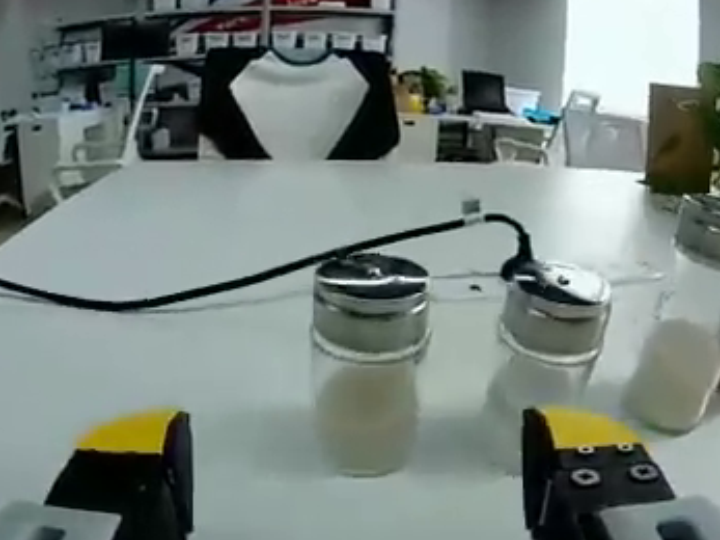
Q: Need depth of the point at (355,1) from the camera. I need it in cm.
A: About 435.7 cm from the camera.
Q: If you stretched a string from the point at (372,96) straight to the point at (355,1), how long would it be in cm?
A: That's roughly 431.1 cm.
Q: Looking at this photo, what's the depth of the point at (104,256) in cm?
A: Estimated at 37.9 cm.
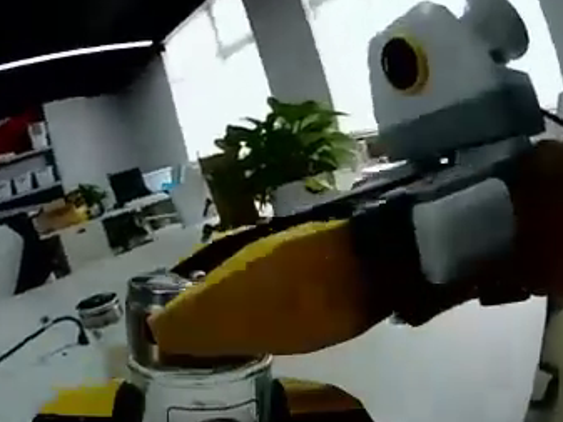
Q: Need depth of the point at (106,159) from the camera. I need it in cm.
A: About 482.2 cm from the camera.
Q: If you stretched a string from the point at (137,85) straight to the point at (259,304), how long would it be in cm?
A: That's roughly 543.3 cm.
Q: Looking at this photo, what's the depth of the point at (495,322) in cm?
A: Estimated at 35.6 cm.
